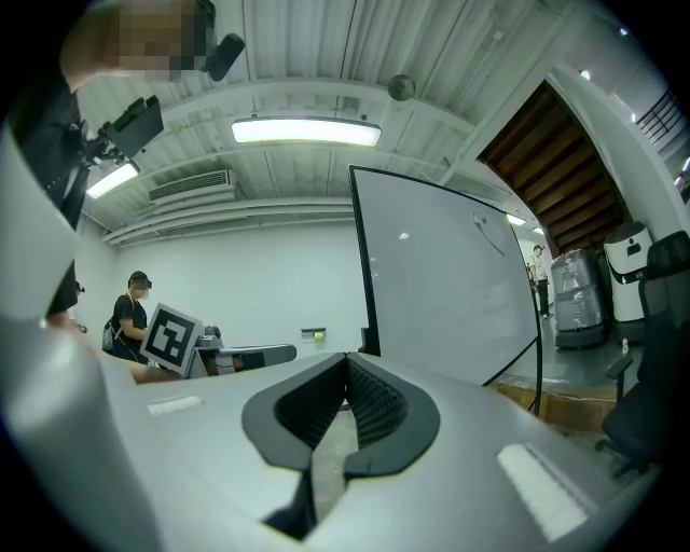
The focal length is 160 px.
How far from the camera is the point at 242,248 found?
6.715 feet

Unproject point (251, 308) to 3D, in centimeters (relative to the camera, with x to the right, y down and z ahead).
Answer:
(-118.7, 43.4, 185.2)

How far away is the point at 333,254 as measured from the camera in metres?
2.184

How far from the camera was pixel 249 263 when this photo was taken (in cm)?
200.4

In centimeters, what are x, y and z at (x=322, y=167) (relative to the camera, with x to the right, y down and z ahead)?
(-28.1, -127.2, 172.9)

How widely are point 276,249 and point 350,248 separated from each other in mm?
1024

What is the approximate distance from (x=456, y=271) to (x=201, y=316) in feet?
8.870

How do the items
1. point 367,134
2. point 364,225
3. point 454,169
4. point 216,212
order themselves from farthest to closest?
point 216,212 → point 454,169 → point 367,134 → point 364,225

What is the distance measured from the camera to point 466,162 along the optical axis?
135.8cm

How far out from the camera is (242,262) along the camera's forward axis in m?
1.995

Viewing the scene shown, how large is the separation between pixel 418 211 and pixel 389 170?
1696 mm

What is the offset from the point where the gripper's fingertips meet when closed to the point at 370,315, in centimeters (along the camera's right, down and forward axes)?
(6.8, 5.3, 30.4)

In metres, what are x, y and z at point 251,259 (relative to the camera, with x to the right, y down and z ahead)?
(-1.285, -0.204, 2.024)

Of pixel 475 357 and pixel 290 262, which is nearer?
pixel 475 357

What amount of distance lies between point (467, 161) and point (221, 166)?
9.129 feet

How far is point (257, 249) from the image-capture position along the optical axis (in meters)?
2.070

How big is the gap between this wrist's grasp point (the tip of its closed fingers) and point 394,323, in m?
0.347

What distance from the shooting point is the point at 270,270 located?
6.619 feet

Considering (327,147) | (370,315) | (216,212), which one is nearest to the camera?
(370,315)

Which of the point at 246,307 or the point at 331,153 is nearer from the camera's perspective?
the point at 331,153

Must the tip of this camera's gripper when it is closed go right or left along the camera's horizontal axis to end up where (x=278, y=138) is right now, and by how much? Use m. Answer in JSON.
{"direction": "left", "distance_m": 0.523}

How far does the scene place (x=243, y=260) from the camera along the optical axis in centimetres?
200.6

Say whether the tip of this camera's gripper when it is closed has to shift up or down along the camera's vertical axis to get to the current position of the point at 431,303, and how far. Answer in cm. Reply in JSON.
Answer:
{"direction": "down", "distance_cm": 3.7}

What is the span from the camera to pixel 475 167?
4.702 ft

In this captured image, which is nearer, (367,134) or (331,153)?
(367,134)

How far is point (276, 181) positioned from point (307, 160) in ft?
1.707

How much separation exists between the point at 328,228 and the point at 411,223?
1880 millimetres
